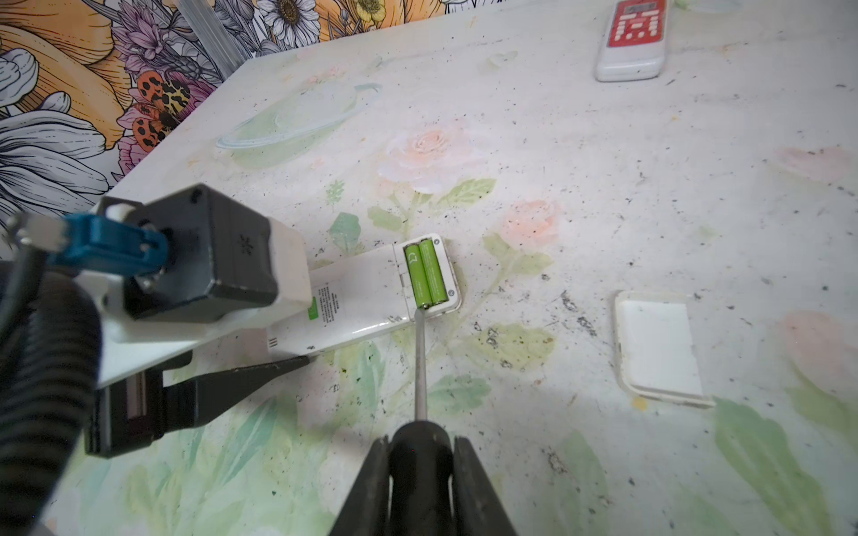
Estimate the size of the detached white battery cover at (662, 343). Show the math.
True span ~ 5.7 cm
Edge pixels: (659, 292), (666, 400)
Span in the image = sqrt((666 - 659)**2 + (400 - 292)**2) = 108 px
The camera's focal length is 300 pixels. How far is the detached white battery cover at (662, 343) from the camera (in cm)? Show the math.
Depth = focal length * true span / span in the image = 300 * 5.7 / 108 = 15.8 cm
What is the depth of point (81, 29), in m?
0.47
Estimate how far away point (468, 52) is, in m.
0.40
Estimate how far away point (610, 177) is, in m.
0.23
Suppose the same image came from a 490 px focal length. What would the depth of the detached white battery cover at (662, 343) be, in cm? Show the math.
Depth = focal length * true span / span in the image = 490 * 5.7 / 108 = 25.9 cm
